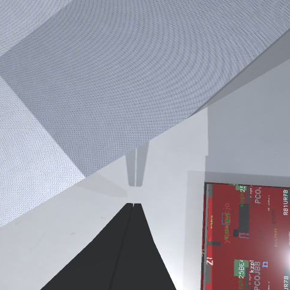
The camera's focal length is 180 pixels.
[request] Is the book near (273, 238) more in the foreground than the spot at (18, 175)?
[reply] yes
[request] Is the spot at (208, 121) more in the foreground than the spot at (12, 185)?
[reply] yes
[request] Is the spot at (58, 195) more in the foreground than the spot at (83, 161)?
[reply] yes
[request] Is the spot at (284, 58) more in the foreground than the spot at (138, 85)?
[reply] yes
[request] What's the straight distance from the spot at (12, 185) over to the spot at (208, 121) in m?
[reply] 1.289 m
